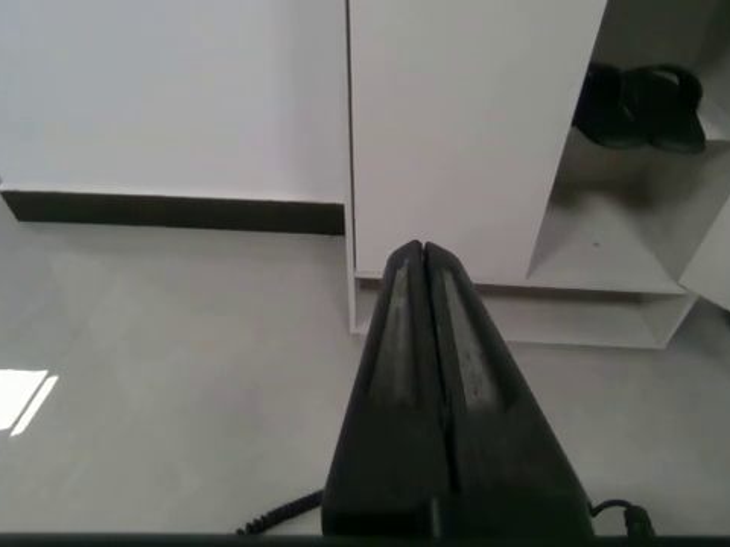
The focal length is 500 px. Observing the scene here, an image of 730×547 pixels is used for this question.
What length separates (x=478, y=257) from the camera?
674 millimetres

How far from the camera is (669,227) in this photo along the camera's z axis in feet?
2.379

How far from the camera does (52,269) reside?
892 millimetres

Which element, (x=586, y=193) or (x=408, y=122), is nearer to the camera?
(x=408, y=122)

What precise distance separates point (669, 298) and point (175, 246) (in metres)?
0.825

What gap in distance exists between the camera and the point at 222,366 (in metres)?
0.753

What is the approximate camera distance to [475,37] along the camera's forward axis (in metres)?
0.498

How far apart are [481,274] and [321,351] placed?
271 millimetres

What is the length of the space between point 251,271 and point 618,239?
604 mm

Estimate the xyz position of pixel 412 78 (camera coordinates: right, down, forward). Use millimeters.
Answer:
(50, -204, 520)

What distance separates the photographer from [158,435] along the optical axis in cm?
69.6

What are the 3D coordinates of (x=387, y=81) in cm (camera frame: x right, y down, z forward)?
(2.4, -20.4, 52.8)

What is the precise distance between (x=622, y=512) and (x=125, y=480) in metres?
0.647

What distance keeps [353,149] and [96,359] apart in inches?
20.35

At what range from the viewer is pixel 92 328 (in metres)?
0.805

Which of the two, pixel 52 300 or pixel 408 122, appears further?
pixel 52 300

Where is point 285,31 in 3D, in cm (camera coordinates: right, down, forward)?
(-11.5, -35.2, 72.7)

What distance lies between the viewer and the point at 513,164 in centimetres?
57.6

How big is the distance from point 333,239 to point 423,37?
48.0 centimetres

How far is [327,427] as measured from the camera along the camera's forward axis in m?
0.684

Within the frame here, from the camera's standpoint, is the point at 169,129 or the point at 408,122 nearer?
the point at 408,122
